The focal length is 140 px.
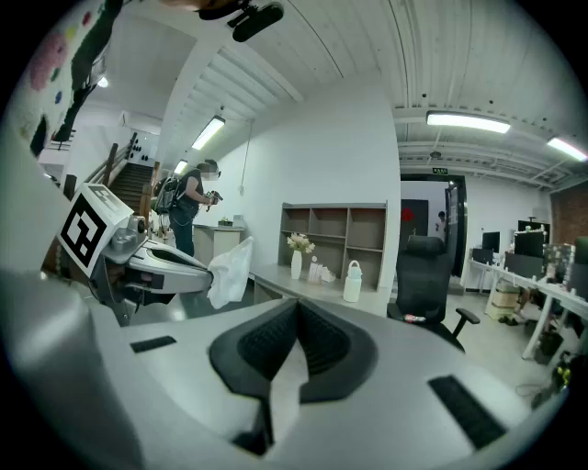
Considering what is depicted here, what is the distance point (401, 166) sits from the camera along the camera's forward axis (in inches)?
102.70

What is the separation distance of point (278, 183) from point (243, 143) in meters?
1.325

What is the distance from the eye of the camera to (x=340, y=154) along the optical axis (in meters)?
1.080

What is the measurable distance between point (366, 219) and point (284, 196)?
2.809 feet

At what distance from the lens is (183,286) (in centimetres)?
12.6

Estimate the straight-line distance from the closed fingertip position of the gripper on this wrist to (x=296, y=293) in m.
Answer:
0.712

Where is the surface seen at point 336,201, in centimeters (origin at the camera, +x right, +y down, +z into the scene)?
(31.9, -25.2, 109.8)

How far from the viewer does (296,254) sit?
968 millimetres

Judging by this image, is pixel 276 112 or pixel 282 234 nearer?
pixel 282 234

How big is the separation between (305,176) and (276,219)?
0.552m

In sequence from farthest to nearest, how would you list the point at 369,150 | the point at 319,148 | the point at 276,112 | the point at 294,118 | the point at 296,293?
the point at 276,112 > the point at 294,118 > the point at 319,148 > the point at 369,150 > the point at 296,293

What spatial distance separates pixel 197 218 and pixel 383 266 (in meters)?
4.119

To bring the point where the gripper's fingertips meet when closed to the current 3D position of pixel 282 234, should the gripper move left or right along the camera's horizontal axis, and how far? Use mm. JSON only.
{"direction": "left", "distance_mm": 137}

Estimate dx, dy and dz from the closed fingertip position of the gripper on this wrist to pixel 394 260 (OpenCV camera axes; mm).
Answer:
(674, 142, 725)

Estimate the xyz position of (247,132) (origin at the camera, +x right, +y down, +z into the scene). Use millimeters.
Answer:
(-875, -1732, 2020)

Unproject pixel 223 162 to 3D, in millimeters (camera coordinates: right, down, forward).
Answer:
(-1526, -1444, 2465)

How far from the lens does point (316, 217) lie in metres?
1.163

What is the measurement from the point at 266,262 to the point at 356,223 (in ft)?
3.489

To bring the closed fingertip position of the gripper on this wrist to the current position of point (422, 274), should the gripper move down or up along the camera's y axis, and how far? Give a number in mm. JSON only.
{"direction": "down", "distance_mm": 305}

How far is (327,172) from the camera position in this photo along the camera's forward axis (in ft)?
3.781

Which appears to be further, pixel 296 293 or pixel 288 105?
pixel 288 105

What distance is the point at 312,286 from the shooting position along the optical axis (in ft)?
2.798

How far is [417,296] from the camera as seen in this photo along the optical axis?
2.838ft

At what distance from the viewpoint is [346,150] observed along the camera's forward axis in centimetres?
104.7

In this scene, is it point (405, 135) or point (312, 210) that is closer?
point (312, 210)

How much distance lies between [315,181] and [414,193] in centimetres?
345.5

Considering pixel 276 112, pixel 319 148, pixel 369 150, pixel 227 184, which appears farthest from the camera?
pixel 227 184
